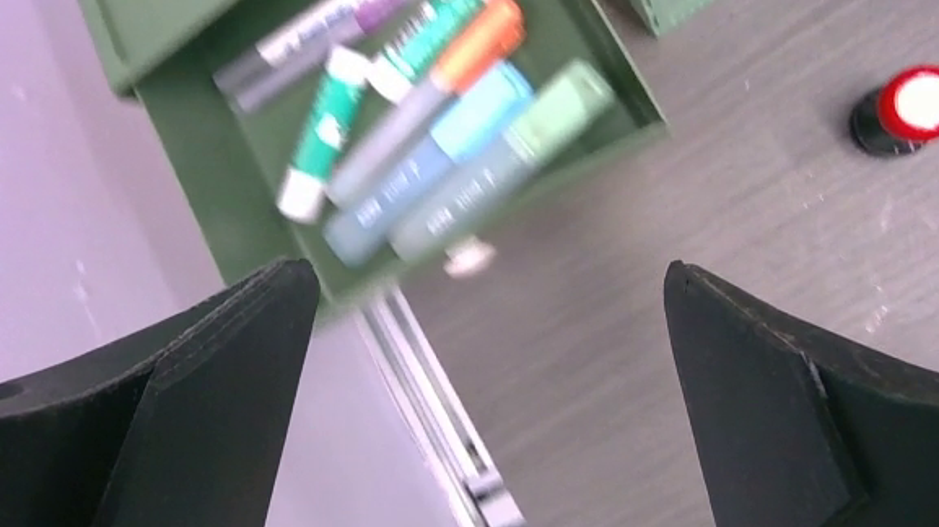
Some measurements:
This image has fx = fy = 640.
Query: How far should the hand move laterally to line up with the green drawer at <228, 158>?
a: 12.6 cm right
b: 12.6 cm left
Result: b
Query: What is the depth value of the green drawer at <228, 158>?
a: 15.3 cm
b: 30.4 cm
Result: b
